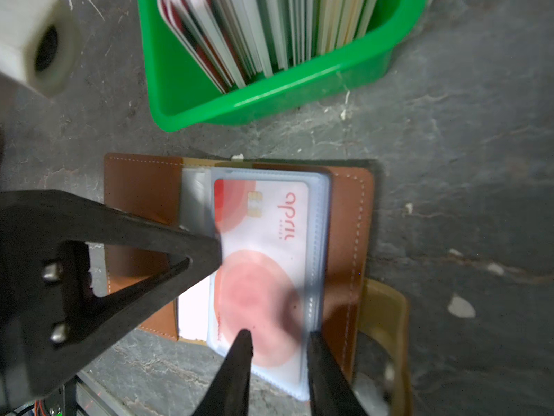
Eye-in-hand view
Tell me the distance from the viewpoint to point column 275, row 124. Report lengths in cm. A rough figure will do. 11 centimetres
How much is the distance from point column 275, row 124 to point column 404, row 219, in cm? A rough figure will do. 7 centimetres
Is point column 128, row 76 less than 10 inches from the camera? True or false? True
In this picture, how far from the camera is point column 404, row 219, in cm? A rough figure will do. 9 centimetres
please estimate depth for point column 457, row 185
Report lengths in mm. 81 millimetres
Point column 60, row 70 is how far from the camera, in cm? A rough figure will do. 10 centimetres
